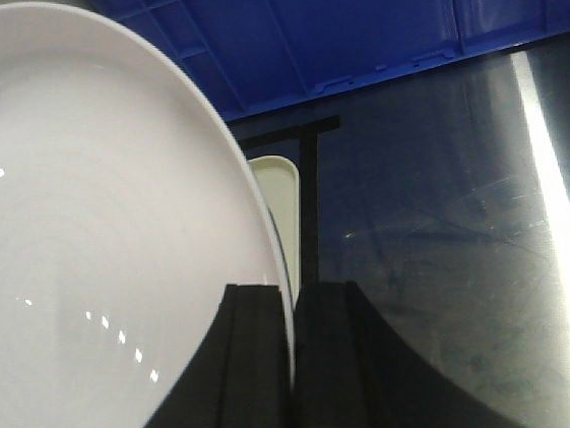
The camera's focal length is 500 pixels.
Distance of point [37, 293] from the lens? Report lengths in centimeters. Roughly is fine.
Roughly 17cm
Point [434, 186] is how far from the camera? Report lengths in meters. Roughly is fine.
Roughly 0.36m
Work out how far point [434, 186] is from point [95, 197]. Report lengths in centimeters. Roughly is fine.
Roughly 27cm
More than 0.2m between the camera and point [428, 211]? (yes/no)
Yes
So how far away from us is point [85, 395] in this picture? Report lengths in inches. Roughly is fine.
Roughly 6in
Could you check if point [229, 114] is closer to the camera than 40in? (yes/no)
Yes
